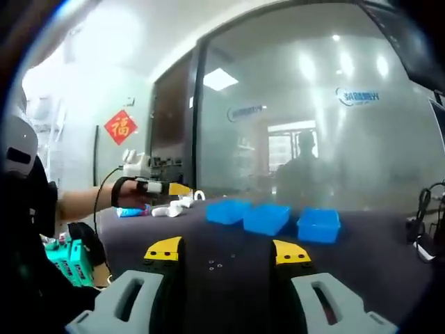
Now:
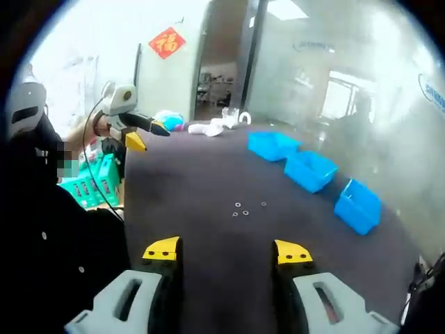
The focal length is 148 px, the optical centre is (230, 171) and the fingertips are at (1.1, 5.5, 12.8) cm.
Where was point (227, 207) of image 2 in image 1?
[202, 265]
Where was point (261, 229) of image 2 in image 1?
[237, 272]
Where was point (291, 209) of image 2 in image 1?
[258, 252]
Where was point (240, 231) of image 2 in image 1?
[220, 278]
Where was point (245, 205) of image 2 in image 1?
[217, 260]
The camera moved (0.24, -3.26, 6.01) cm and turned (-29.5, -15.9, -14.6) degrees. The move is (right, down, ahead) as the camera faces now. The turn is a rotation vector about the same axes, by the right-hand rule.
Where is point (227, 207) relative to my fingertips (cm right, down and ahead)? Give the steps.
Same point in image 1: (202, 265)
Lens distortion: too large to triangulate
Estimated depth: about 25.6 cm
Right of the camera = (x - centre x) * depth / focal length = (227 - 230) * 25.6 / 148 = -0.5 cm
Down from the camera = (y - centre y) * depth / focal length = (207 - 171) * 25.6 / 148 = 6.2 cm
From the fingertips = (right, down, depth) - fingertips = (-0.5, 6.2, 25.6) - (1.1, 5.5, 12.8) = (-1.6, 0.7, 12.8) cm
Would the fingertips close on that exact spot? no
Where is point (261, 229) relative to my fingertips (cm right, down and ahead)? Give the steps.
Same point in image 1: (237, 272)
Lens distortion: too large to triangulate
Estimated depth: about 22.3 cm
Right of the camera: about 5.1 cm
Down from the camera: about 9.4 cm
From the fingertips = (right, down, depth) - fingertips = (5.1, 9.4, 22.3) - (1.1, 5.5, 12.8) = (4.0, 3.9, 9.5) cm
Would the fingertips close on that exact spot? no
